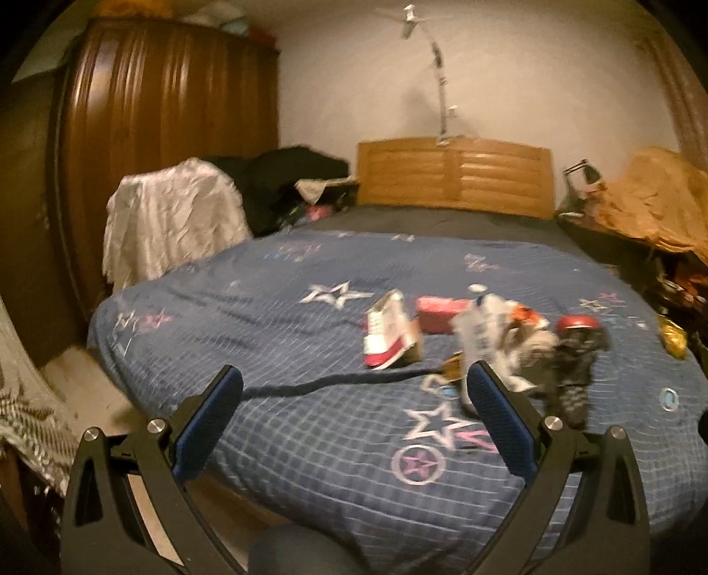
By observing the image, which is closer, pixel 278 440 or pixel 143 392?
pixel 278 440

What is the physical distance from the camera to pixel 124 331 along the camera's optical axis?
388 millimetres

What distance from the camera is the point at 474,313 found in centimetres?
26.5

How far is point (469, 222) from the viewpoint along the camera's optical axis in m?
1.36

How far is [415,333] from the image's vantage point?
35.1 cm

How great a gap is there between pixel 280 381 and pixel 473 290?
436 millimetres

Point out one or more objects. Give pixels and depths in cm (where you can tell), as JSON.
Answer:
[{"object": "red-and-white carton", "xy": [387, 331], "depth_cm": 36.5}, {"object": "dark cord", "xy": [329, 380]}, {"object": "checked dark rag", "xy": [573, 380], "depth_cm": 19.1}, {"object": "wardrobe", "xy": [168, 132], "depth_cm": 121.5}, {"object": "blue star-patterned bed", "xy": [309, 442], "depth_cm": 21.8}, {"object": "pink box", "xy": [440, 309], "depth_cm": 39.2}]

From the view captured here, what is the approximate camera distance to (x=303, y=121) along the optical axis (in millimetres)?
2076

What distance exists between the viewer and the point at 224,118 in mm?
1602

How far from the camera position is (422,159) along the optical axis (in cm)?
178.1

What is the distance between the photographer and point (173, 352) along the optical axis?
345mm

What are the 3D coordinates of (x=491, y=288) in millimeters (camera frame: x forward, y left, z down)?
(554, -302, -9)

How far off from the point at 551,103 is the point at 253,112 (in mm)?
2390

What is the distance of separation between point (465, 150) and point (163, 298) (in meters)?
1.95

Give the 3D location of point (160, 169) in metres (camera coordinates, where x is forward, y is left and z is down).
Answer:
(1.253, 1.241, -0.777)

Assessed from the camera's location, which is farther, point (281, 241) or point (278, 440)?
point (281, 241)

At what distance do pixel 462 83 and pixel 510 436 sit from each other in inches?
87.58

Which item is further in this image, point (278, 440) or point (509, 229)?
point (509, 229)
